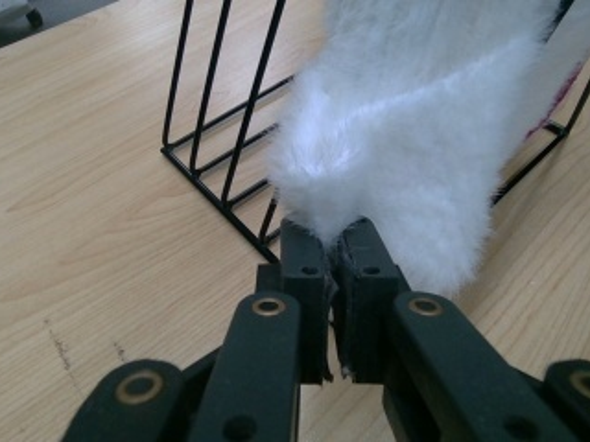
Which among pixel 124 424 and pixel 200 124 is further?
pixel 200 124

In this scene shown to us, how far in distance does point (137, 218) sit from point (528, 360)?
0.20 meters

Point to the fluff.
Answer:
(406, 118)

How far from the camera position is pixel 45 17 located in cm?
150.5

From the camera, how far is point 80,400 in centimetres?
16.5

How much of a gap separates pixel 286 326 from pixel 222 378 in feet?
0.05

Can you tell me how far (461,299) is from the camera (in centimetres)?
18.8

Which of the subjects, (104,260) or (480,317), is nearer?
(480,317)

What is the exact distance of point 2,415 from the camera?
0.16 m

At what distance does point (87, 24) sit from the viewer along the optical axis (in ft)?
1.13

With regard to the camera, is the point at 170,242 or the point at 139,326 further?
the point at 170,242

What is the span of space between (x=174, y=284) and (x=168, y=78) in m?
0.17

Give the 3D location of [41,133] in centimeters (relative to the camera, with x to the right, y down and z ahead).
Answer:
(-17.0, -5.9, 26.2)

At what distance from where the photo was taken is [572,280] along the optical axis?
19.3cm

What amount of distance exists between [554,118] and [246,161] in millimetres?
197

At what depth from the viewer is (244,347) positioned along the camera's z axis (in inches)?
2.32

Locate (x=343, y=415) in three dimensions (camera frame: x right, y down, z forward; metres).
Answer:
(0.019, 0.078, 0.160)

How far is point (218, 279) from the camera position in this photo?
0.645 feet
